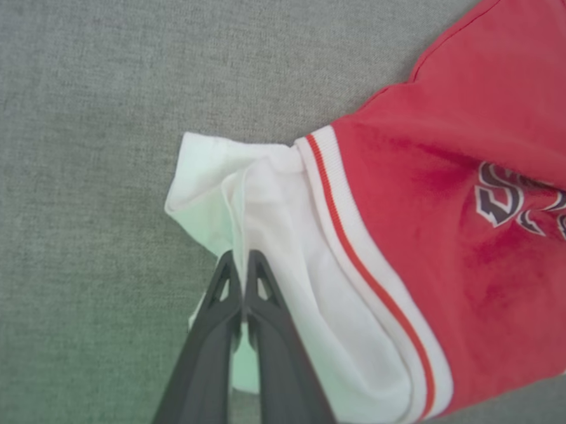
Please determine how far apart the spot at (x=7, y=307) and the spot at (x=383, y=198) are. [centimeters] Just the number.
14.8
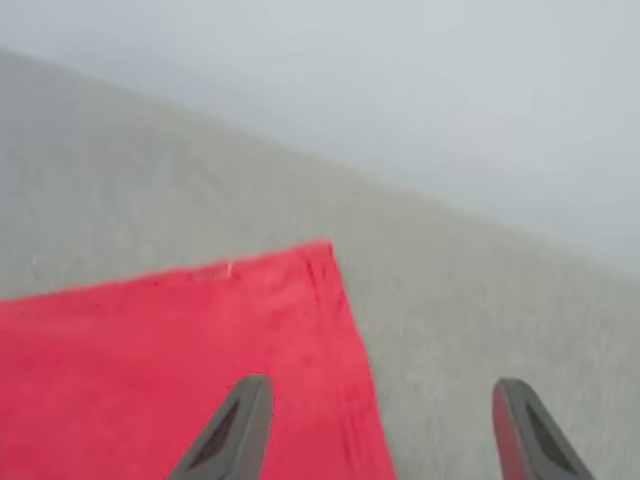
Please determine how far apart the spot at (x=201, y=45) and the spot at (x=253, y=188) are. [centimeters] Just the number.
32.8
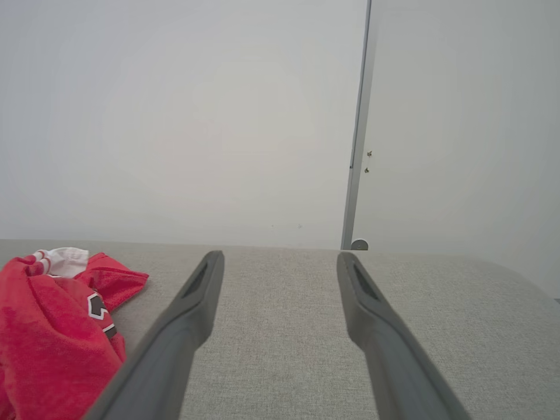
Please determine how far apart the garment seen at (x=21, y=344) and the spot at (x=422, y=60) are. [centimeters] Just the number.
74.2
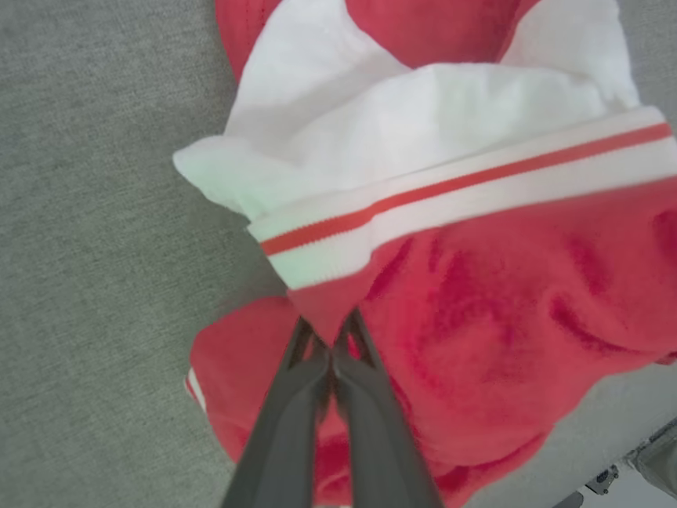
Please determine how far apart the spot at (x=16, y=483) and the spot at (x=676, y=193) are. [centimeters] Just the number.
23.4
